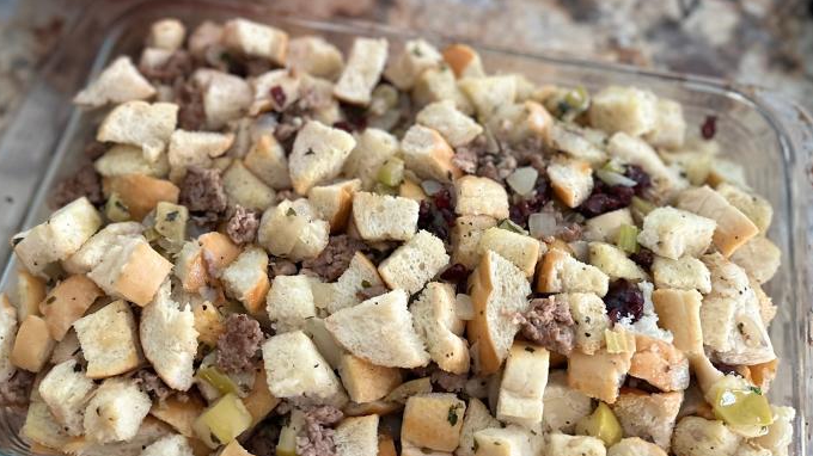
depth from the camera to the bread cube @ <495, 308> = 45.6 centimetres
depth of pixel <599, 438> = 44.9 centimetres
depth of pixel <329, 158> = 50.1 centimetres
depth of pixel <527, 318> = 45.7 centimetres
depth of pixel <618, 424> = 45.7 centimetres
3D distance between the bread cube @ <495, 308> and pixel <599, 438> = 5.5 centimetres
